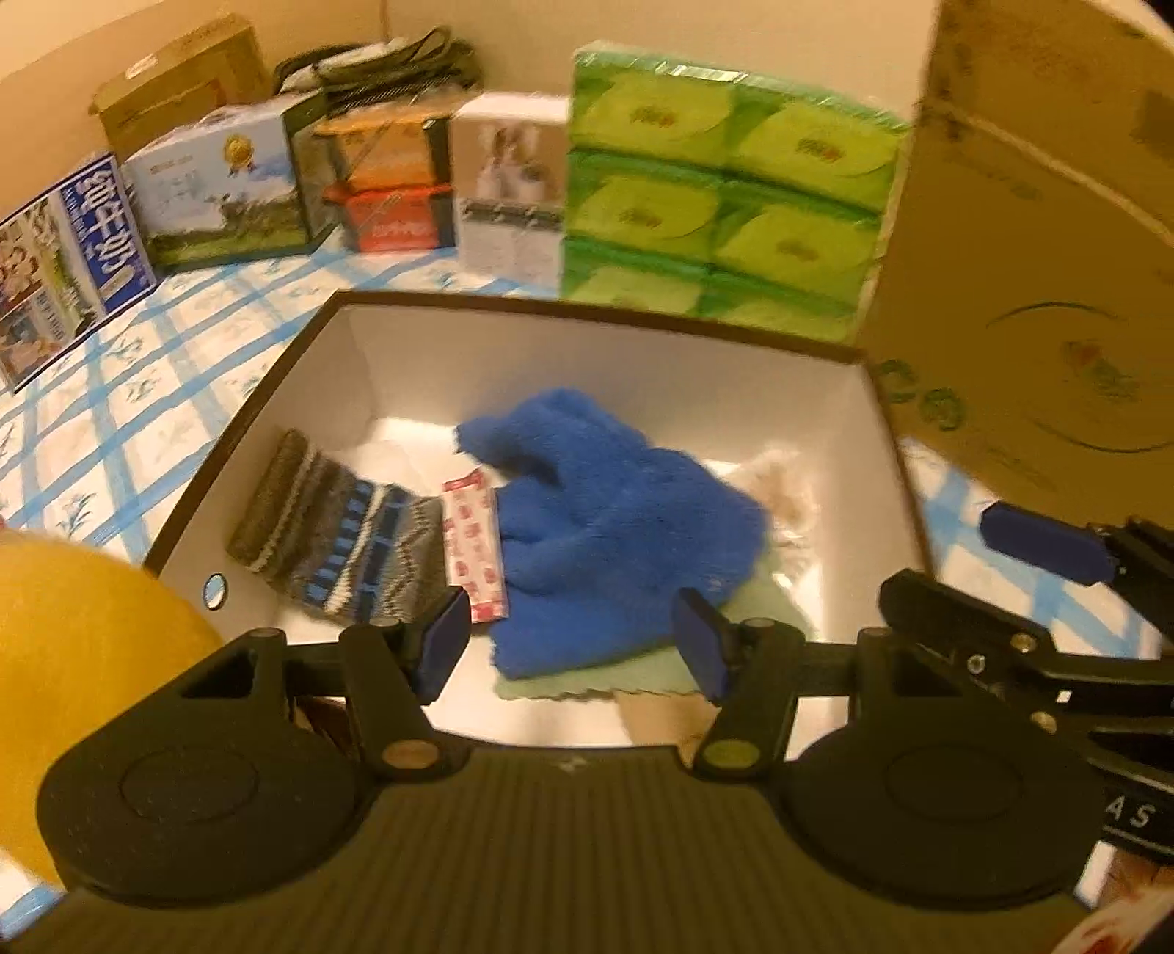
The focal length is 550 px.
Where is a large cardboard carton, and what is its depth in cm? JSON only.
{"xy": [1017, 332], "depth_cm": 28.9}
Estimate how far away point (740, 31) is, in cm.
70.3
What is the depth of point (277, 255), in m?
0.607
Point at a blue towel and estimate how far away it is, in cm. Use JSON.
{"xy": [609, 521], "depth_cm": 23.2}
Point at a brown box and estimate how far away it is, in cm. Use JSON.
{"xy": [213, 67], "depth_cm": 78.3}
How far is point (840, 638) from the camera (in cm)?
27.0
